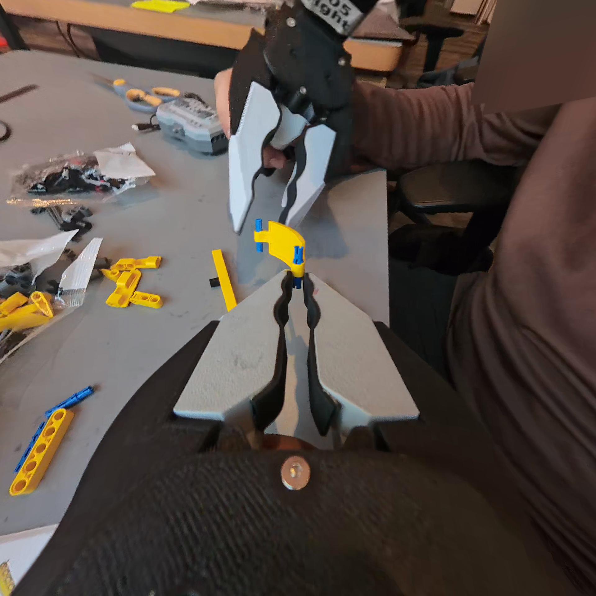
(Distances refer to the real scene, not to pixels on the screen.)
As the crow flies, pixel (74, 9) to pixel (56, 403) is 27.8 inches.
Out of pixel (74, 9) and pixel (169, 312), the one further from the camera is pixel (74, 9).
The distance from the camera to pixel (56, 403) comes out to 6.1 inches.
